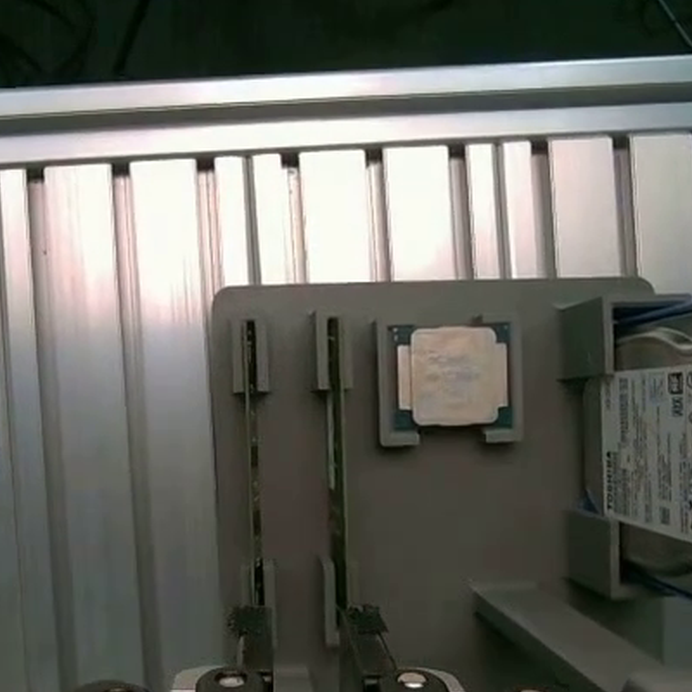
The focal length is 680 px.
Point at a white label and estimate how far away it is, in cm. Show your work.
Location: (663, 466)
Edge pixels: (660, 369), (662, 532)
Span in the image = √((662 − 660)² + (532 − 369)²) = 163 px
True span ≈ 6.0 cm
Depth = focal length × true span ÷ span in the image = 680 × 6.0 ÷ 163 = 25.0 cm
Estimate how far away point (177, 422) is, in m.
0.319
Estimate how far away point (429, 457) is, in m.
0.312
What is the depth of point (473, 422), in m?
0.301
